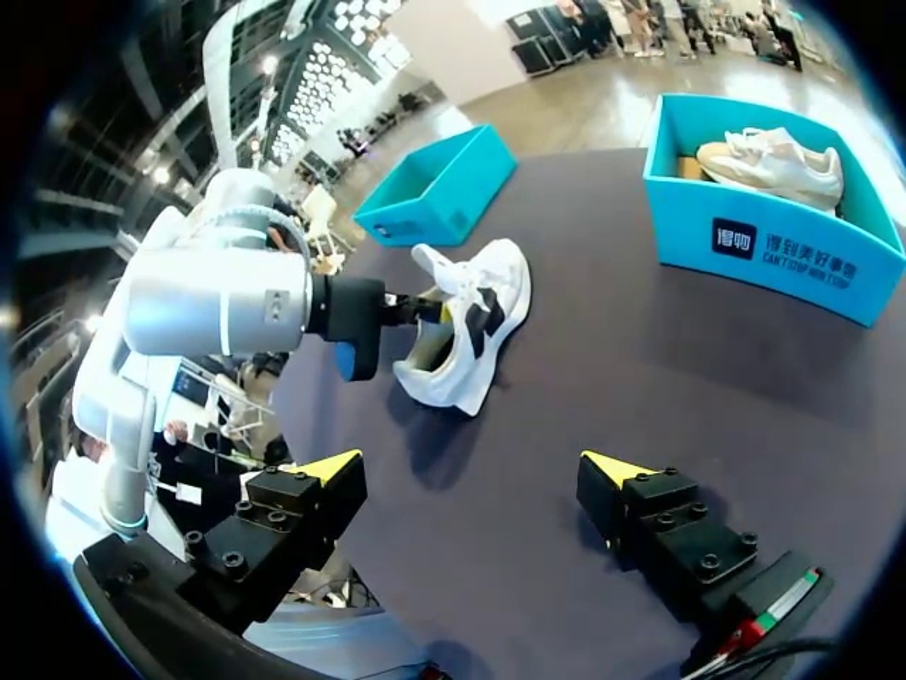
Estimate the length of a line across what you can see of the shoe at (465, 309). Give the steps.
Actual size ~ 21.1 cm
Opposite edges: (450, 405), (474, 257)
Apparent size = sqrt((474 - 450)**2 + (405 - 257)**2) = 150 px
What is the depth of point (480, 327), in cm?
39.2
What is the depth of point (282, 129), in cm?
441.7
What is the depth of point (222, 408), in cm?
256.9
